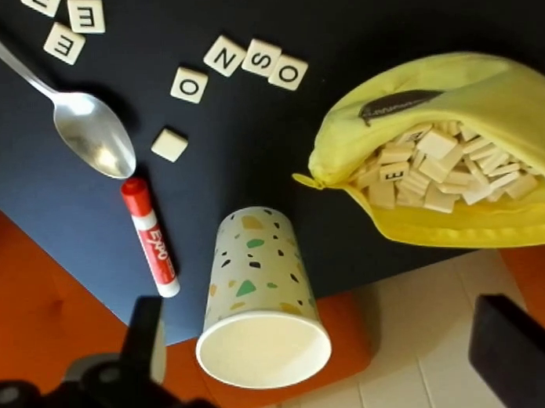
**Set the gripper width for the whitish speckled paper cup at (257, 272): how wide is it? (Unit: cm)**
~7.3 centimetres

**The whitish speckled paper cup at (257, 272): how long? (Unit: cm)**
~12.6 centimetres

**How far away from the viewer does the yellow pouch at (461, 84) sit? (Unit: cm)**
~32.2 centimetres

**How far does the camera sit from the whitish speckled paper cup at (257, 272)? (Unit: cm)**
~37.3 centimetres

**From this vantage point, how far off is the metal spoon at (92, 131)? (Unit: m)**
~0.368 metres

